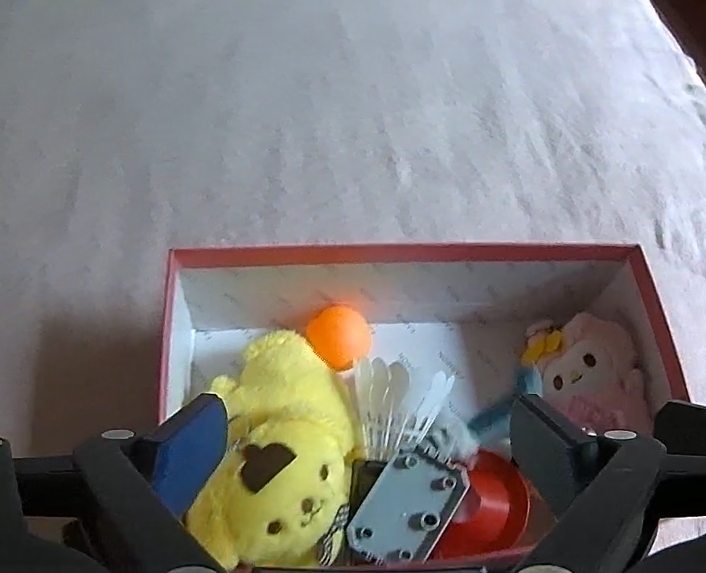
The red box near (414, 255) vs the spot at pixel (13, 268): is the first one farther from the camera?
No.
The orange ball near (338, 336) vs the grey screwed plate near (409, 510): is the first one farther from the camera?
Yes.
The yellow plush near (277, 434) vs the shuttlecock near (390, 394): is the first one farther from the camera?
No.
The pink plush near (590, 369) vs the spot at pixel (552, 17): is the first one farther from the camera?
No.
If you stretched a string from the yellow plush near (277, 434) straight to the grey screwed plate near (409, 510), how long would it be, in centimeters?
8.7 centimeters.
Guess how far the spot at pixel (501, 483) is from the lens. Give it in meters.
0.320 meters.
